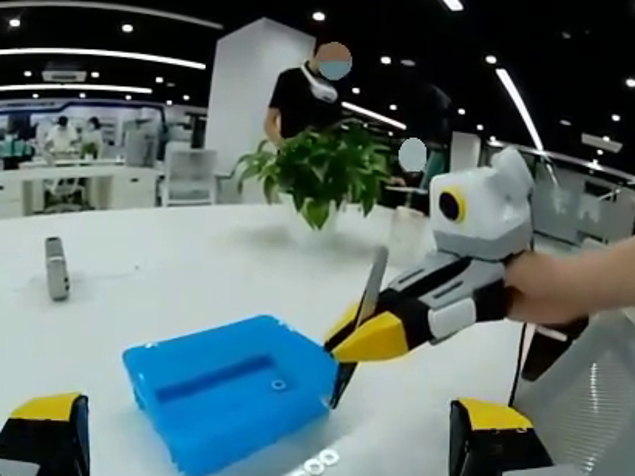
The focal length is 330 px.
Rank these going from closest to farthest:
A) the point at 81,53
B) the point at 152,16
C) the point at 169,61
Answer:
the point at 152,16
the point at 81,53
the point at 169,61

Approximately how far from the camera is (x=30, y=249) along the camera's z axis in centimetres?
49.8

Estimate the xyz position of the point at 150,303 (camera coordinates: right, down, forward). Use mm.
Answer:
(-239, 96, 421)

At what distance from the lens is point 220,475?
0.614ft

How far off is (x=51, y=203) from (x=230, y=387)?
4.531 meters

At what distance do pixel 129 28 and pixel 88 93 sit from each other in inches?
89.69

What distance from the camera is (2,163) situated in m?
3.103

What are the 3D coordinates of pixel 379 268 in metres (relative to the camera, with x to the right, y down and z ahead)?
(0.041, 0.020, 0.211)

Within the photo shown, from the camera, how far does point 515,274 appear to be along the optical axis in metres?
0.206

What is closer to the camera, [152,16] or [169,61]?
[152,16]

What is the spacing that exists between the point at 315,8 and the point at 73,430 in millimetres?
3529

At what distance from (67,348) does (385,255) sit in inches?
13.63

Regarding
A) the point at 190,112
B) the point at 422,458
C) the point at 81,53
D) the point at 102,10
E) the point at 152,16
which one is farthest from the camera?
the point at 190,112

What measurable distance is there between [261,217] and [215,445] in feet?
3.248

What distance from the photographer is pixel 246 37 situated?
2962mm

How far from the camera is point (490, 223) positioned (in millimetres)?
204

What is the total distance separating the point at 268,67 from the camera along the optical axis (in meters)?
2.880

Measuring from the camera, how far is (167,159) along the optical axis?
2574 millimetres

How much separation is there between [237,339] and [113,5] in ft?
12.712

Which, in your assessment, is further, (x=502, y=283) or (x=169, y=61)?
(x=169, y=61)

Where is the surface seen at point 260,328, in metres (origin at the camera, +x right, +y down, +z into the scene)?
(-0.059, 0.096, 0.333)

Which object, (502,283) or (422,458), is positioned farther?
(422,458)

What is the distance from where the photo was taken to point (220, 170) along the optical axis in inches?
131.84
